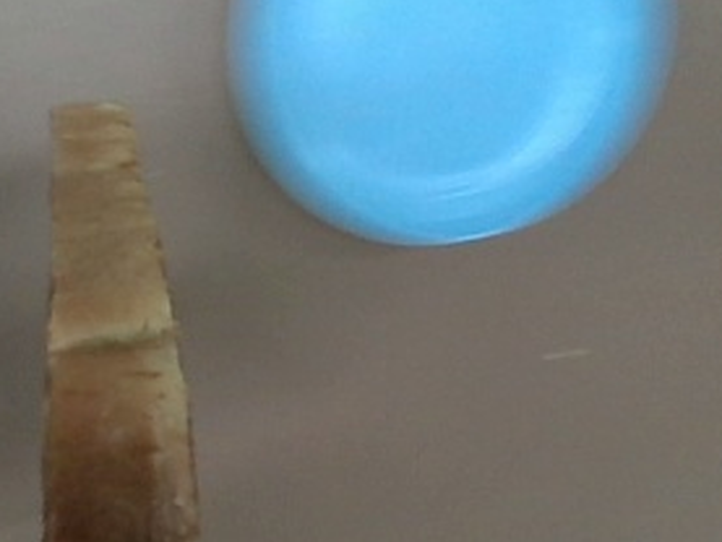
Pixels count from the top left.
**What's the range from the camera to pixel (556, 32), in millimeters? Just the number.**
513

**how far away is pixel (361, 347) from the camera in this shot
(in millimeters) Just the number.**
542

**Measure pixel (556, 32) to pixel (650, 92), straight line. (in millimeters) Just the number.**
66

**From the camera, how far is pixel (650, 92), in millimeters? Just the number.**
546

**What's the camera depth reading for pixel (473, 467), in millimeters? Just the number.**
580

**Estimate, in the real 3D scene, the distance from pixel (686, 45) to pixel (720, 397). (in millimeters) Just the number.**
200

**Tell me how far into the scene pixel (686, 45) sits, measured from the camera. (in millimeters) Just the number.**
544

